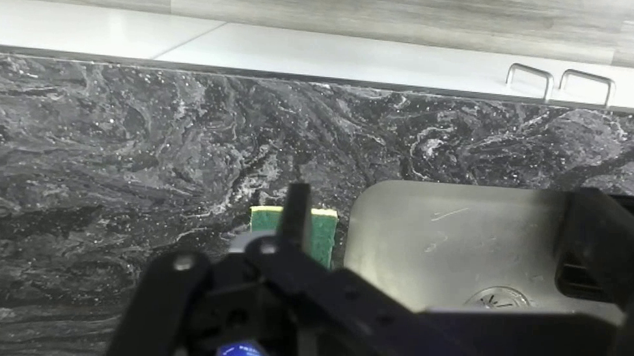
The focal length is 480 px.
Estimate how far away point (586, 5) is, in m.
1.369
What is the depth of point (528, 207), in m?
0.666
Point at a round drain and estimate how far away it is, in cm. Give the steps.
Pixel: (499, 297)
Edge pixels: (470, 298), (526, 298)
Apparent size = 526 - 470 = 56 px
True size ~ 8.7 cm
Distance = focal length * true size / apparent size = 480 * 8.7 / 56 = 74.6 cm
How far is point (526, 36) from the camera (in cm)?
136.9
